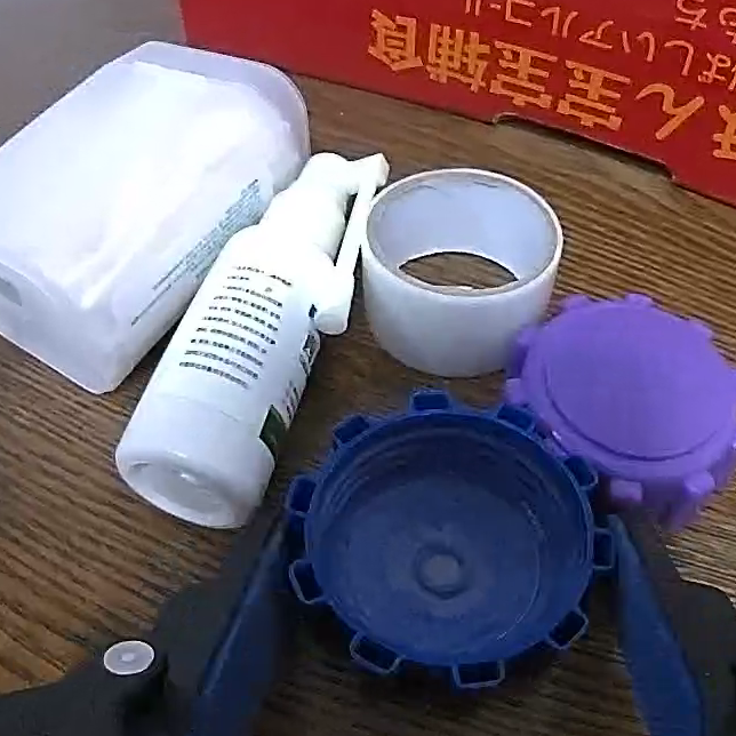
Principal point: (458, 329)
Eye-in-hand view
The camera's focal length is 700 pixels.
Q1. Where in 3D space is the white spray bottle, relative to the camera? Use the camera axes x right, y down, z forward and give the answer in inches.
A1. [-1.5, 0.1, 4.9]

